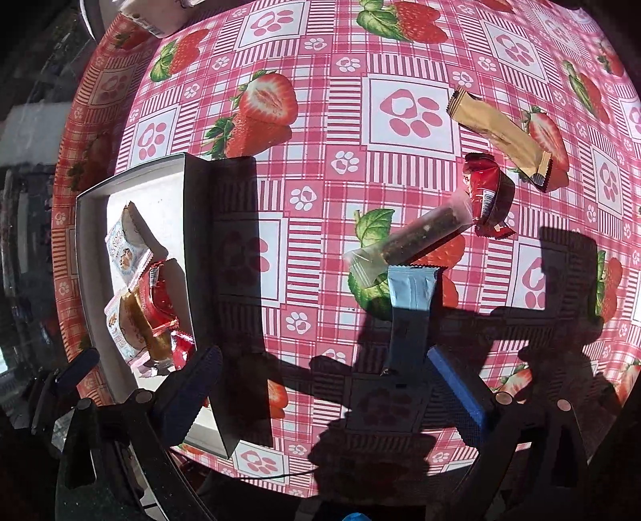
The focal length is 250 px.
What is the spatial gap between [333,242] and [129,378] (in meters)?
0.336

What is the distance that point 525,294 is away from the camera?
154 millimetres

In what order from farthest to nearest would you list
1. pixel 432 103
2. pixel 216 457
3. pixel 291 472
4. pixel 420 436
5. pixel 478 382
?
pixel 216 457 → pixel 291 472 → pixel 420 436 → pixel 432 103 → pixel 478 382

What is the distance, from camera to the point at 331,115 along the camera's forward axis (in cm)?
16.0

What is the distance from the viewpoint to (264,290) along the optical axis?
0.623 feet

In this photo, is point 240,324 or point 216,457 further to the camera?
point 216,457

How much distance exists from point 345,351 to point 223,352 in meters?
0.111

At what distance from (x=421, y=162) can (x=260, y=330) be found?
0.593ft

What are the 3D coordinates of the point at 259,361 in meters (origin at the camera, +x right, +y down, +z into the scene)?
(-0.056, 0.076, 0.202)

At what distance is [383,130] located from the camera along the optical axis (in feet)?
0.512

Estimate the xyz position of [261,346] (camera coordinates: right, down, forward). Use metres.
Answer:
(-0.052, 0.061, 0.199)

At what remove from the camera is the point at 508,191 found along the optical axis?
0.476ft

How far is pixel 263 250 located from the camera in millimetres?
185

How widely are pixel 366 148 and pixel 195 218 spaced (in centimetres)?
13.6

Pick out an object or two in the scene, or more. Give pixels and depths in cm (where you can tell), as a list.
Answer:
- box (197,224): 16.8 cm
- blue bar (410,305): 15.9 cm
- red packet (486,197): 12.3 cm
- clear-wrapped dark bar (416,237)
- tan bar (501,136): 12.5 cm

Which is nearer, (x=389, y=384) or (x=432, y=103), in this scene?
(x=432, y=103)

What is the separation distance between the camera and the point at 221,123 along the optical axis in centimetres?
17.2

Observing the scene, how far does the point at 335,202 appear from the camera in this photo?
6.70 inches
